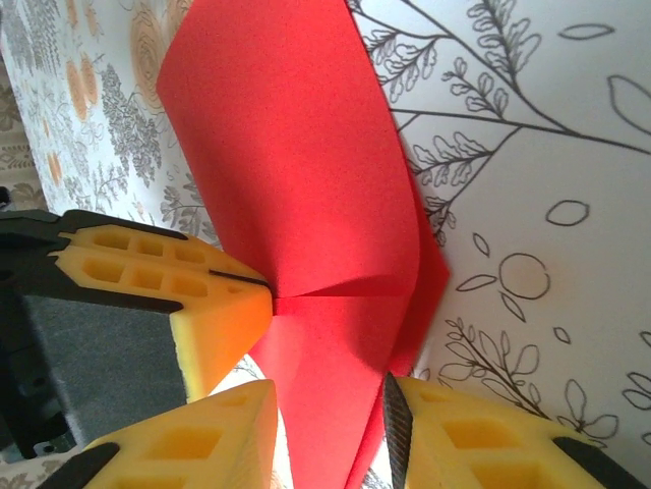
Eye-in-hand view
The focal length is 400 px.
foreground pick, the point at (492, 464) vs the point at (59, 372) = the point at (492, 464)
camera range to the point at (354, 74) = 8.8 centimeters
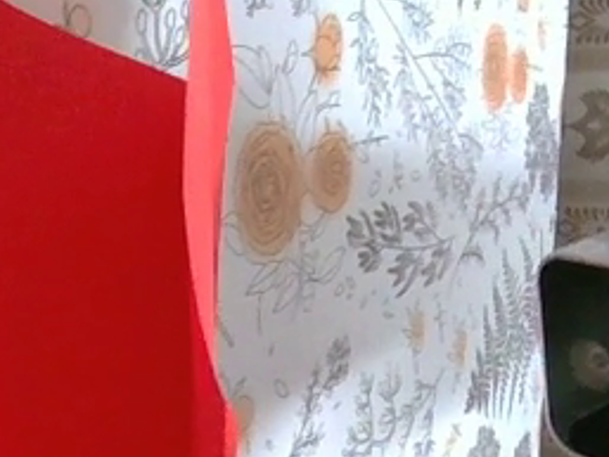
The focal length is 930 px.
foreground pick, the point at (373, 273) vs the point at (595, 91) = the point at (373, 273)
camera range to the point at (546, 93) = 53.7 centimeters
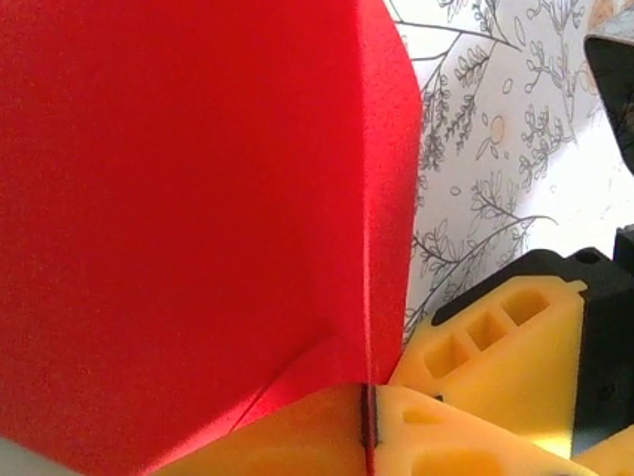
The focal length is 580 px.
foreground pick, the point at (527, 445) vs the point at (421, 191) = the point at (527, 445)
camera range to the point at (479, 293) = 15.2 centimeters
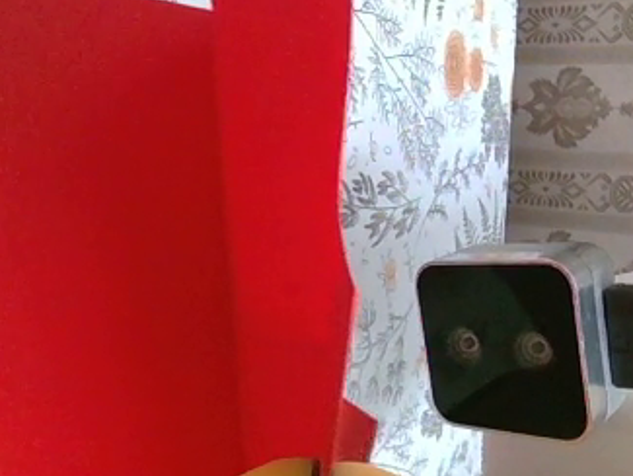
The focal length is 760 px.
camera range to the point at (538, 451) = 18.7 centimeters
